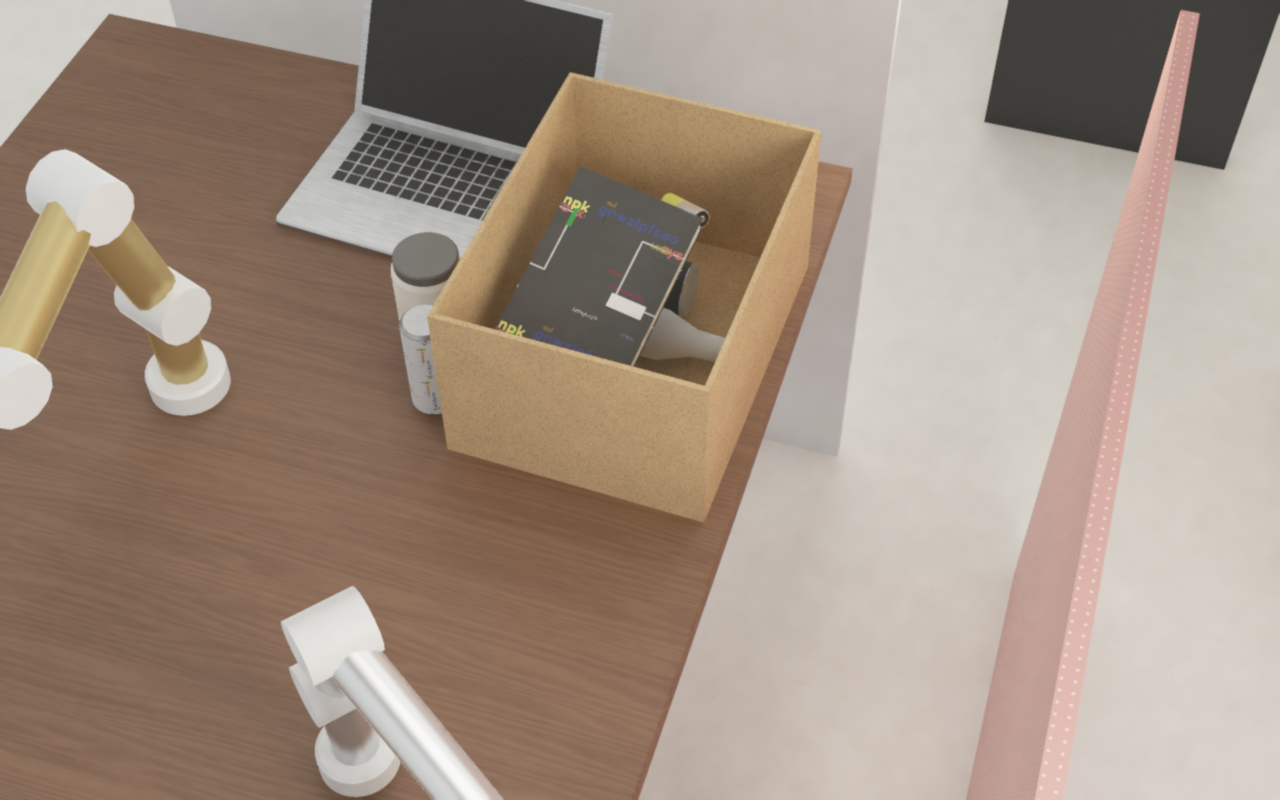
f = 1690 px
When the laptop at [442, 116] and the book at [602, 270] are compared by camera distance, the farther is the laptop.
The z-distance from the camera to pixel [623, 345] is 1.81 meters.
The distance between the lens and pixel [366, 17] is 2.17 meters.
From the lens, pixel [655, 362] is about 1.95 meters away.
